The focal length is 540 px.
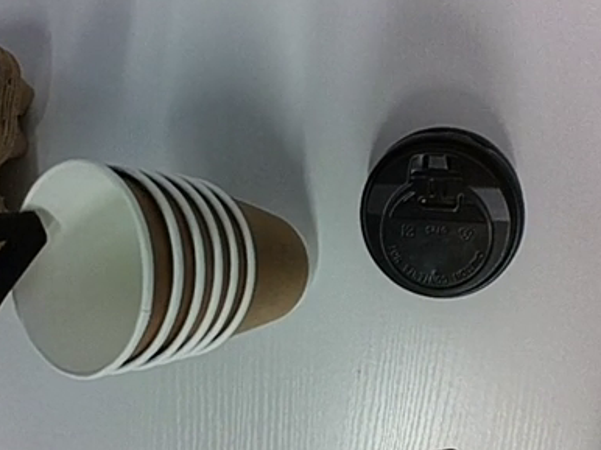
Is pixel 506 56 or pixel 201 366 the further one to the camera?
pixel 201 366

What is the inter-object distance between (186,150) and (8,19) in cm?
23.1

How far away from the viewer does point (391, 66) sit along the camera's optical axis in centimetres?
33.1

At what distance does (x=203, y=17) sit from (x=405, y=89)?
15.4cm

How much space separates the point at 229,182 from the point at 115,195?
0.150 meters

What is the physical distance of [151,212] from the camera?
0.189m

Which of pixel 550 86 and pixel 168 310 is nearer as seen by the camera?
pixel 168 310

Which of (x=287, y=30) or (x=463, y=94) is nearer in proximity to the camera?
(x=463, y=94)

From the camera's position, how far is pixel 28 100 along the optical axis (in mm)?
378

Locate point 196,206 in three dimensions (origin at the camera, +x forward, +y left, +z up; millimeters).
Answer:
(218, 43, 8)

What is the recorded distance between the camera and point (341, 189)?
0.337 metres

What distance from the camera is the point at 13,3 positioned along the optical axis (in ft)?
1.337

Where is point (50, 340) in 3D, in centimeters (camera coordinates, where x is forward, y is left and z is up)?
(20.2, 10.3, -4.9)

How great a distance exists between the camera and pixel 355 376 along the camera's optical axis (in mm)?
331

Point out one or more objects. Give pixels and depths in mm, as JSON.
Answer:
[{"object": "lids", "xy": [442, 223], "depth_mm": 275}, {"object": "top cup", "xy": [81, 268], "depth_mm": 222}]

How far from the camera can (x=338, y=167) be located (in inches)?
13.29

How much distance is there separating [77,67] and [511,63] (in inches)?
12.64

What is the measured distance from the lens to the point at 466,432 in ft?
1.029
